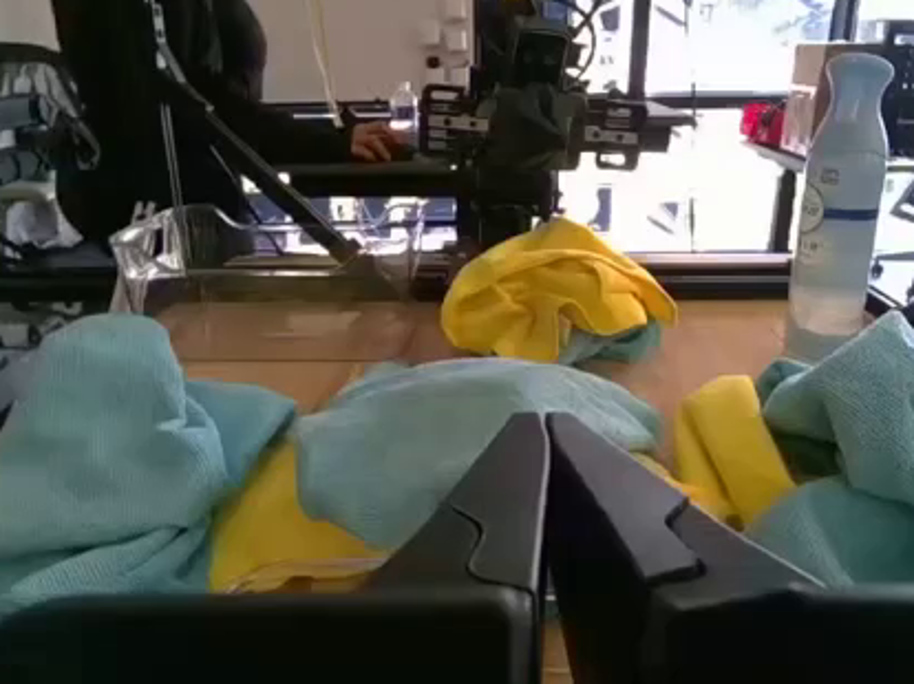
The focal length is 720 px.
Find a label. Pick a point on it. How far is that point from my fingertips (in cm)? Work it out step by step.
Where the fingertips would meet: pixel (553, 444), depth ≈ 10.9 cm
Label: pixel (842, 186), depth ≈ 54.2 cm
Ahead = object depth − fingertip depth = 54.2 − 10.9 = 43.3 cm
Right of the fingertips ≈ 26.2 cm
Down from the fingertips ≈ -12.2 cm
Straight-line distance = √(ahead² + right² + down²) = √(43.3² + 26.2² + (-12.2)²) = 52.1 cm
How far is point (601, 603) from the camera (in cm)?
7.3
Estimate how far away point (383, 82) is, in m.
3.195
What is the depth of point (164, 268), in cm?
69.8
